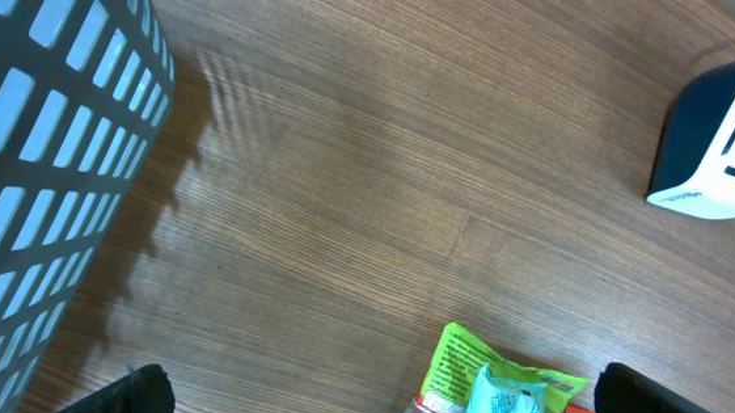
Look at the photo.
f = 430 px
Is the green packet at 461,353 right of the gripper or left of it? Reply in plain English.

Measured against the claw, the green packet at 461,353 lies right.

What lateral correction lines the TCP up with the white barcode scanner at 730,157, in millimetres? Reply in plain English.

The side offset from the fingertips to the white barcode scanner at 730,157 works out to 263 millimetres right.

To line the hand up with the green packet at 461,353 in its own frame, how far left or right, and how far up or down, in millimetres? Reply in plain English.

The in-plane displacement from the gripper axis to the green packet at 461,353 amounts to 59 millimetres right and 158 millimetres down.

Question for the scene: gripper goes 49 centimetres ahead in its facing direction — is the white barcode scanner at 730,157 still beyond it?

No

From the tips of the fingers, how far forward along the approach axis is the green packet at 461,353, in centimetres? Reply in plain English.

The approach depth from the fingertips to the green packet at 461,353 is about 19.0 centimetres.

